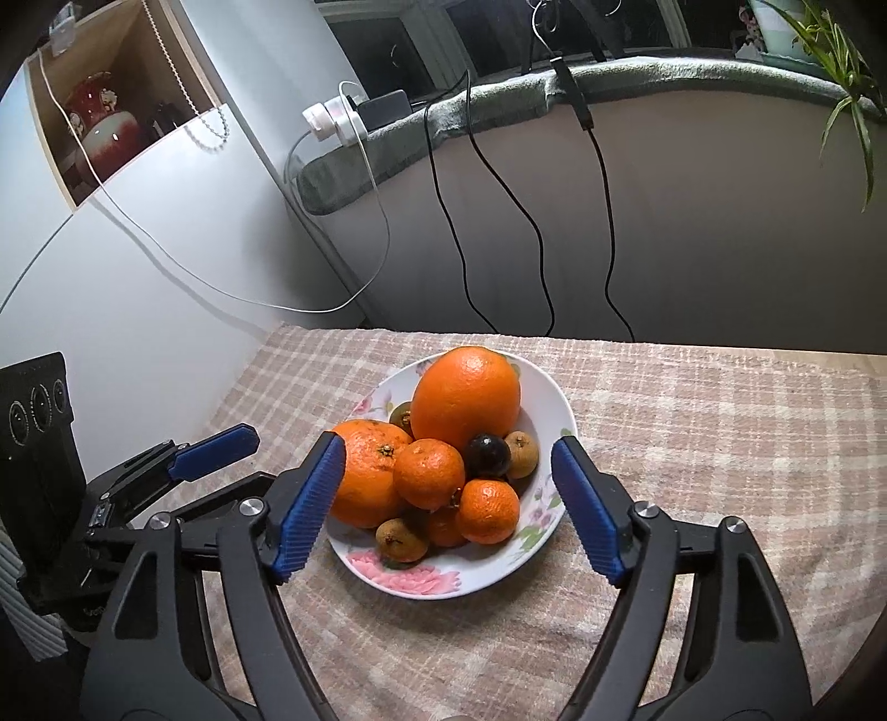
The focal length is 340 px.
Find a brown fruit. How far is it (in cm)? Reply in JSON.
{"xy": [398, 542], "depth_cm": 16.5}
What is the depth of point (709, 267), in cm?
26.7
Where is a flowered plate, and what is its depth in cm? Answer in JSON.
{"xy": [454, 572], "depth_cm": 15.7}
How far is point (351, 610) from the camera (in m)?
0.175
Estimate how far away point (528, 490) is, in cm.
18.1
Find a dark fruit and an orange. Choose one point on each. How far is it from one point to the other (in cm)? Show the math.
Dark fruit: at (488, 456), depth: about 16.8 cm
Orange: at (466, 394), depth: about 18.6 cm
Difference in the image plane: about 3.2 cm
Depth difference = 18.6 - 16.8 = 1.8 cm
Total distance = sqrt(difference in the image plane^2 + depth difference^2) = sqrt(3.2^2 + 1.8^2) = 3.7 cm
